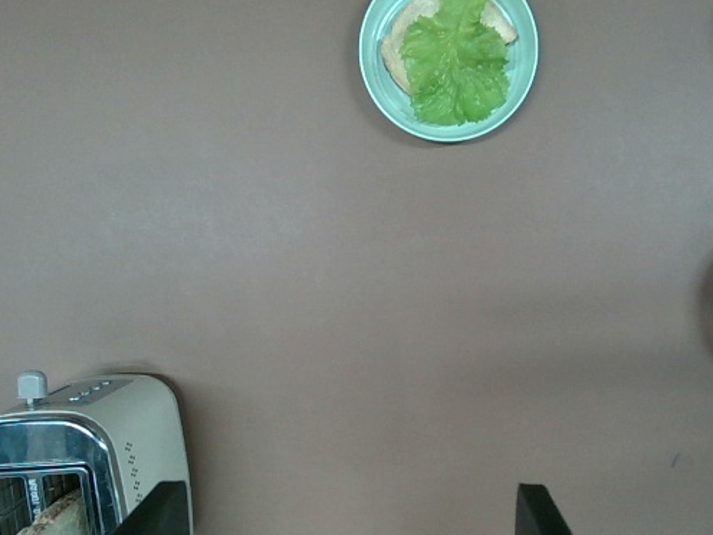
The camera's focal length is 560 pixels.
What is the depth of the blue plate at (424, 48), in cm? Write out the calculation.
Physical span ≈ 20.1 cm
Opposite edges: (360, 48), (538, 48)
Span in pixels = 538 − 360 = 178 px
Depth = focal length × physical span / span in pixels = 560 × 20.1 / 178 = 63.2 cm
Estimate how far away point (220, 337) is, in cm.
67.6
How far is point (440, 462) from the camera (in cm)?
69.2
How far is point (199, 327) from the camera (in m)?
0.674
